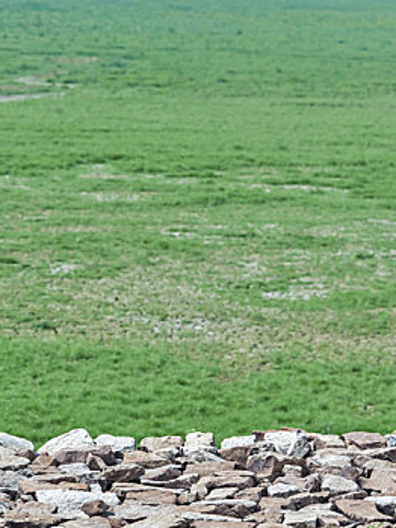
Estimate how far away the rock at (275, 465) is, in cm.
1252.1
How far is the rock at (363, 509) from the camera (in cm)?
1117.6
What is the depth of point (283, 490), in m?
11.667
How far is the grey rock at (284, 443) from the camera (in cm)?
1329.9
